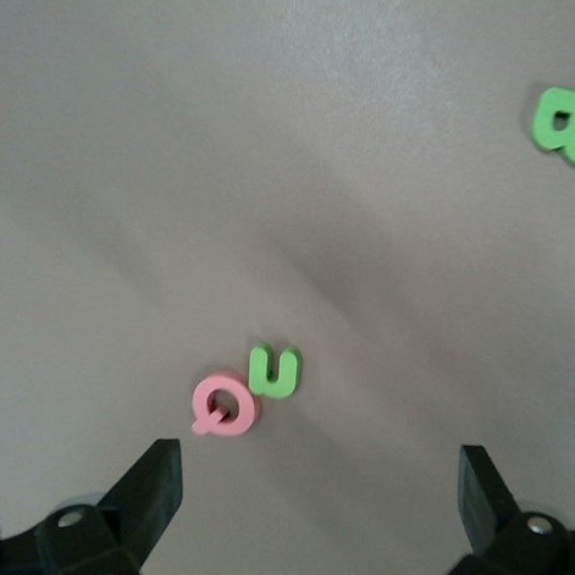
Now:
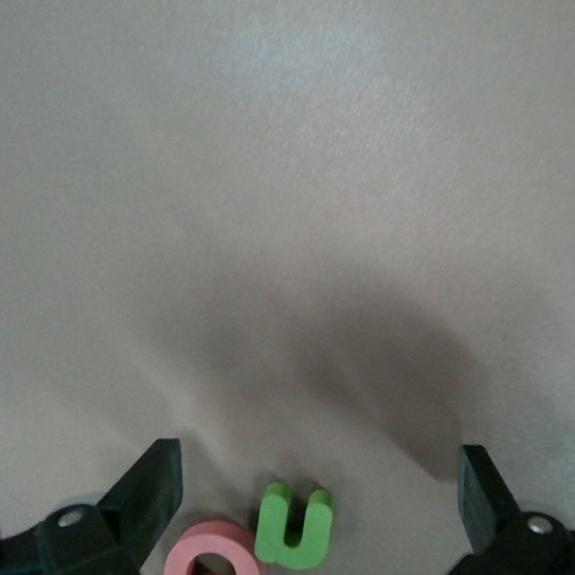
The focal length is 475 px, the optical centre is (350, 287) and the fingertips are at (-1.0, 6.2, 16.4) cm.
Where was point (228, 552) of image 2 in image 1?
[233, 388]
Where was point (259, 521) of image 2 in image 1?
[250, 367]
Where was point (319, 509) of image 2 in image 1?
[288, 356]
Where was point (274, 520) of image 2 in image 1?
[259, 366]
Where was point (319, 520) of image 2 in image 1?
[289, 365]
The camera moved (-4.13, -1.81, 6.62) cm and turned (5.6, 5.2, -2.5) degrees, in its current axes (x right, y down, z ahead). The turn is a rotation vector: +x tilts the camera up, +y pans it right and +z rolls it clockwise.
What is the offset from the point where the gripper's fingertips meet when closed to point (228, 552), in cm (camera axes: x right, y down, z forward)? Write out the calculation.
Same point in image 1: (233, 388)
Lens distortion: small
Without the rotation = (233, 388) rotated by (-5.6, -5.2, 2.5) degrees = (177, 435)
Shift in y = 435 - 552 = -117 px
Pixels from centre = 435 - 287 = 148 px
Depth = (focal length * move down - pixels from centre * move ahead) / shift = (475 * (-1.81) - 148 * 6.62) / (-117) = (-859.75 - 979.76) / (-117) = -1839.51 / (-117) = 15.7 cm
Right of the camera ~ -4.1 cm
Down from the camera ~ 8.9 cm
Offset = (right, down, depth) - fingertips = (-4.1, 8.9, 15.7) - (-1.0, 6.2, 16.4) = (-3.1, 2.7, -0.7) cm
Between the fingers? no
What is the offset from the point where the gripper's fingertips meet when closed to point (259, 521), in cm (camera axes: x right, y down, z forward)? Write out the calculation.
Same point in image 1: (250, 367)
Lens distortion: small
Without the rotation = (250, 367) rotated by (-5.6, -5.2, 2.5) degrees = (197, 413)
Shift in y = 413 - 521 = -108 px
Pixels from centre = 413 - 287 = 126 px
Depth = (focal length * move down - pixels from centre * move ahead) / shift = (475 * (-1.81) - 126 * 6.62) / (-108) = (-859.75 - 834.12) / (-108) = -1693.87 / (-108) = 15.7 cm
Right of the camera = (x - centre x) * depth / focal length = (259 - 350) * 15.7 / 475 = -3.0 cm
Down from the camera = (y - centre y) * depth / focal length = (521 - 287) * 15.7 / 475 = 7.7 cm
Offset = (right, down, depth) - fingertips = (-3.0, 7.7, 15.7) - (-1.0, 6.2, 16.4) = (-2.0, 1.5, -0.7) cm
Between the fingers? maybe
